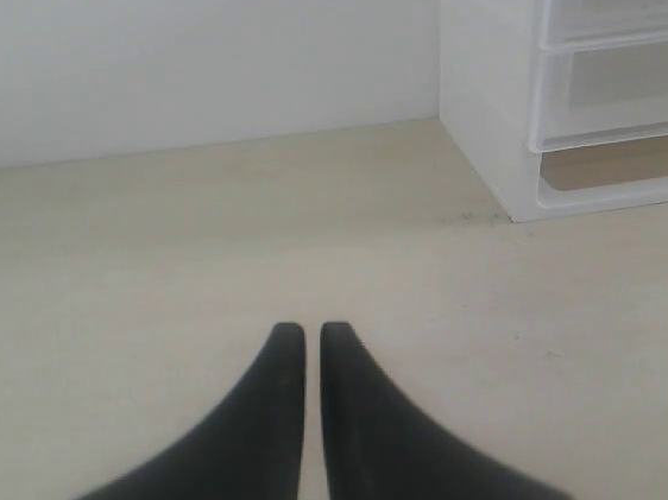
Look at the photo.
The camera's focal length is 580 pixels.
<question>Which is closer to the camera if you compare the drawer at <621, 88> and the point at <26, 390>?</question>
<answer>point at <26, 390></answer>
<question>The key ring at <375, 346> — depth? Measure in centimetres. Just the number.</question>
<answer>key ring not found</answer>
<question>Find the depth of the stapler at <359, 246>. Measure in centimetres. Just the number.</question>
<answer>no stapler in view</answer>
